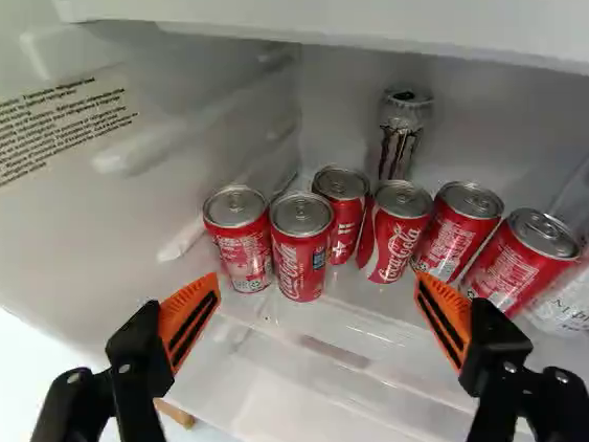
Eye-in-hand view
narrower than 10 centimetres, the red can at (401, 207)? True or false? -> true
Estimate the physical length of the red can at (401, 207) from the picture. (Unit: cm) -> roughly 10.5 centimetres
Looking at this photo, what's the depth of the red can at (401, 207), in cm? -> roughly 21.8 centimetres
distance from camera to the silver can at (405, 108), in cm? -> roughly 26.3 centimetres
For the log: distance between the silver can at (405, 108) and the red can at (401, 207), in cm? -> roughly 11.8 centimetres
